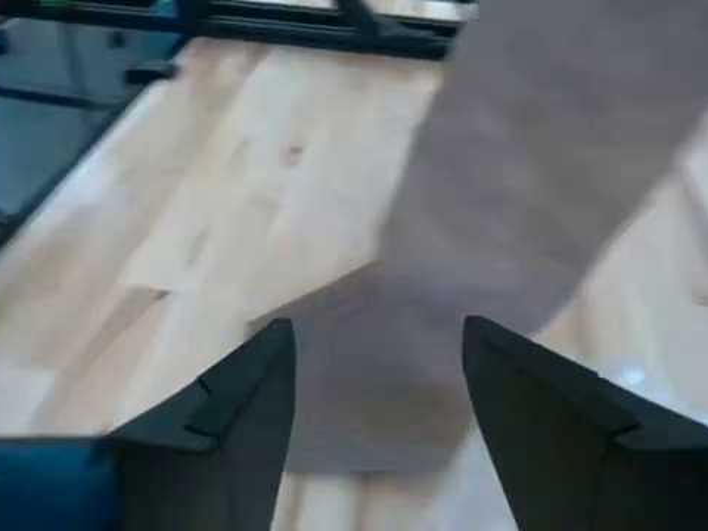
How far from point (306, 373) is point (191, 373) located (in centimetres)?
7.0

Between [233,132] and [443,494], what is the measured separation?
35.9 centimetres

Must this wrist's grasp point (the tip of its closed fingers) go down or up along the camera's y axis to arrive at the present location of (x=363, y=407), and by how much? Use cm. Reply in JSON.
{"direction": "down", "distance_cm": 6.1}

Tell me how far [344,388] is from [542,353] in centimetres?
19.7

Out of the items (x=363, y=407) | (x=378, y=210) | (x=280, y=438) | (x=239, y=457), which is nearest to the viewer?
(x=239, y=457)

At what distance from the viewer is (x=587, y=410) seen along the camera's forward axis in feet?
0.215

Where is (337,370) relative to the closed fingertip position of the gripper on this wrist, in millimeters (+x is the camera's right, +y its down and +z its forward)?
(-17, 44, 168)

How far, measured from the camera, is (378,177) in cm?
41.6

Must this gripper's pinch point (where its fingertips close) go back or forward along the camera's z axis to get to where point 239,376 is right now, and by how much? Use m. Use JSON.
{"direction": "back", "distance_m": 0.036}

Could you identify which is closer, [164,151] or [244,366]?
[244,366]

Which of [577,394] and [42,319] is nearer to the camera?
[577,394]

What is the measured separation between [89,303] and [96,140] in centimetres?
19.5

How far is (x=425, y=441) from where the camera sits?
0.853 feet

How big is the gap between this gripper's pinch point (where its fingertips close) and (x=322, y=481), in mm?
169

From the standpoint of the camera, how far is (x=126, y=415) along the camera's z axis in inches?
10.39

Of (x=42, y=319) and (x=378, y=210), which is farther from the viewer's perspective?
(x=378, y=210)

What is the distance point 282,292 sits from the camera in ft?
1.076

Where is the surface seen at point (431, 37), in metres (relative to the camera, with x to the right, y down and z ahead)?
(0.090, -0.267, 0.557)

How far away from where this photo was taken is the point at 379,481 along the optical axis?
0.249 meters

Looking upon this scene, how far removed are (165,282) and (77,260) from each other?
0.235 feet

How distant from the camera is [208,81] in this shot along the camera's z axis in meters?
0.512

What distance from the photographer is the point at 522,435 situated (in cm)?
8.1

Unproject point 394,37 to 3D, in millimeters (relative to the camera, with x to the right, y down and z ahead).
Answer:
(47, -266, 555)

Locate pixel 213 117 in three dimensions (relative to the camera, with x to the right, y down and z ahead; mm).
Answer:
(-141, -147, 467)

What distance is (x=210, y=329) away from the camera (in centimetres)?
30.5

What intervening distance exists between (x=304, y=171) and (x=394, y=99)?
152 mm

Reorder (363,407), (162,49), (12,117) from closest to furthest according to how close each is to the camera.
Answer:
(363,407), (162,49), (12,117)
